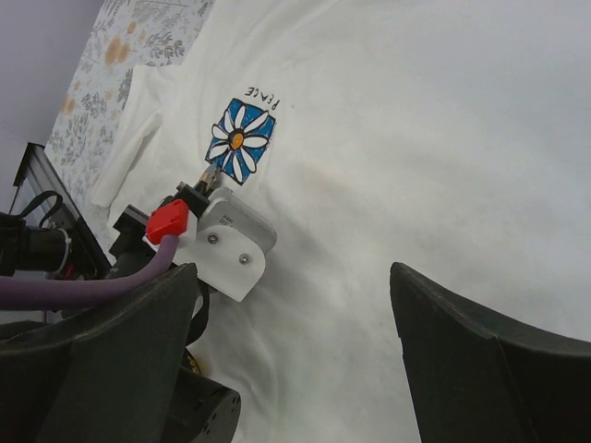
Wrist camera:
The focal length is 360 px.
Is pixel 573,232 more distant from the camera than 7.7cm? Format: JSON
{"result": true}
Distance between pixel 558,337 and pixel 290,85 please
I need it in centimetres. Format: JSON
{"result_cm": 28.7}
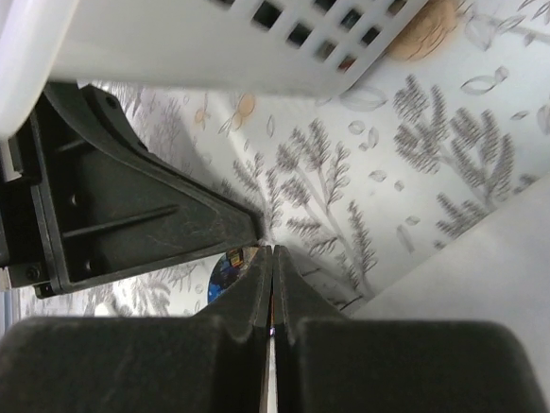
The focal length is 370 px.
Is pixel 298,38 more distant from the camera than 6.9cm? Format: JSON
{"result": true}
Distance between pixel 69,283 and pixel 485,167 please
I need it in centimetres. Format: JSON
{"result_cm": 15.8}
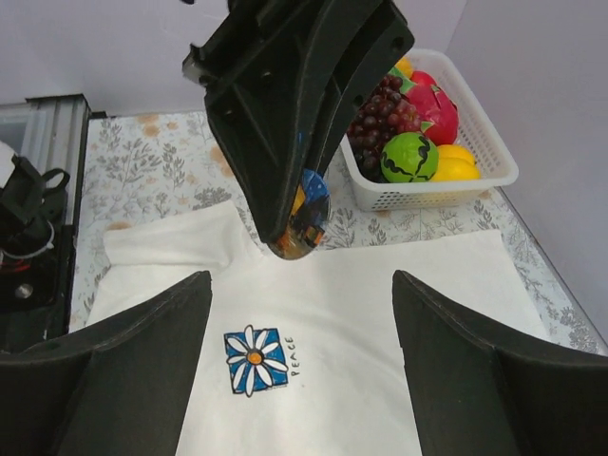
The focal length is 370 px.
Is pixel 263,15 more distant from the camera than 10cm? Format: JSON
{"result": true}
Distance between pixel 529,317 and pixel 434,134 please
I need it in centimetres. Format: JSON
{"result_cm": 32.2}
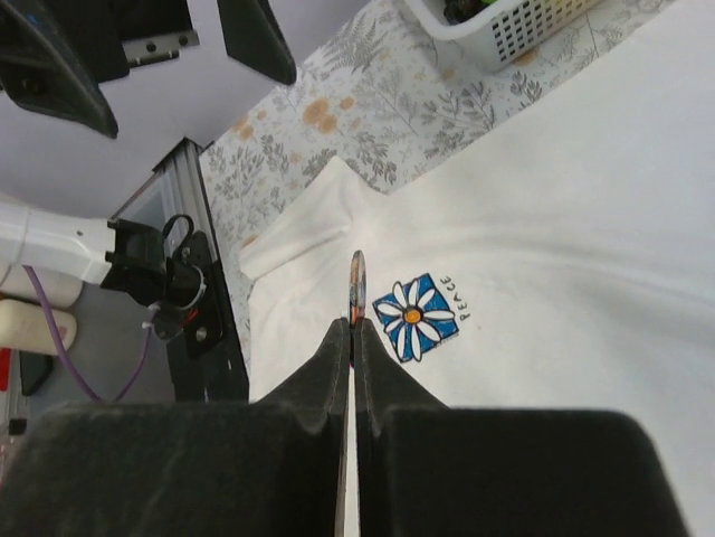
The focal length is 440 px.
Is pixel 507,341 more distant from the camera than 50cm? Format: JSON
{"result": false}
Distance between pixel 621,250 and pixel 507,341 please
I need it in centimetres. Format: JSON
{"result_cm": 12.0}
